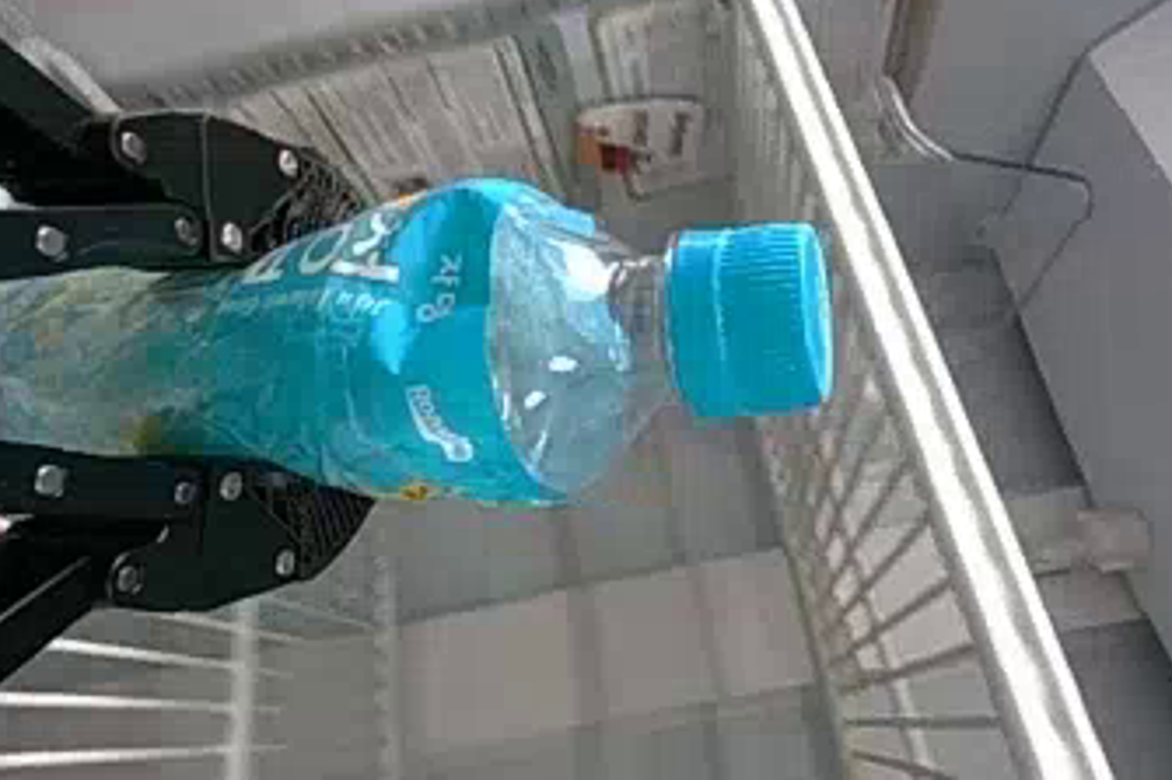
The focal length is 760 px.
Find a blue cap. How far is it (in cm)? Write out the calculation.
Position in the image: (746, 285)
Edges: (742, 230), (756, 415)
Apparent size = √((756 - 742)² + (415 - 230)²) = 186 px
True size ≈ 2.9 cm
Distance from the camera = focal length × true size / apparent size = 760 × 2.9 / 186 = 11.8 cm
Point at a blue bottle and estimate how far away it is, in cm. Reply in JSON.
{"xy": [446, 351], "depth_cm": 11.2}
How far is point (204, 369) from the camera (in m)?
0.131
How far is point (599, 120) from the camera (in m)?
0.396
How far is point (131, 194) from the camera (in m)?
0.120
